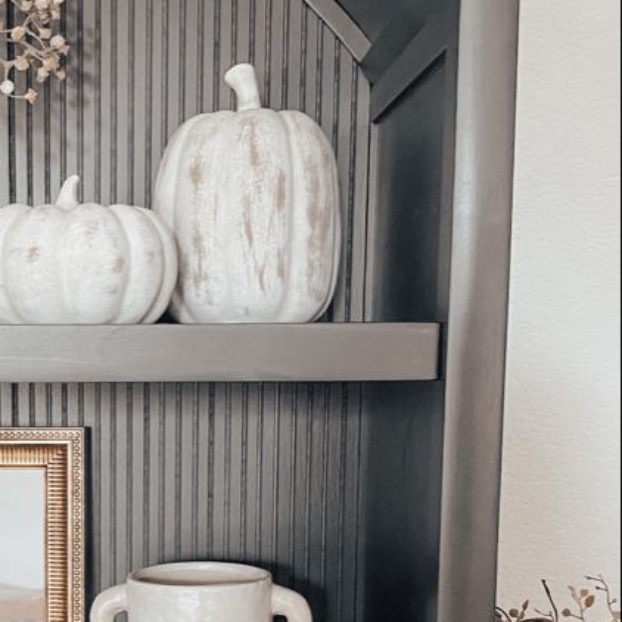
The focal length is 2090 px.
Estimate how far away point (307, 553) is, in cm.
202.5
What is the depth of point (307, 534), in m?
2.025
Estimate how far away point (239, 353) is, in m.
1.625
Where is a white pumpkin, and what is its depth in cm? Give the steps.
Location: (251, 211)
Edges: (239, 64), (261, 319)
Size in pixels = √((261 − 239)² + (319 − 64)²) = 256 px
Actual size ≈ 21.1 cm
Depth = focal length × actual size / size in pixels = 2090 × 21.1 / 256 = 172.3 cm
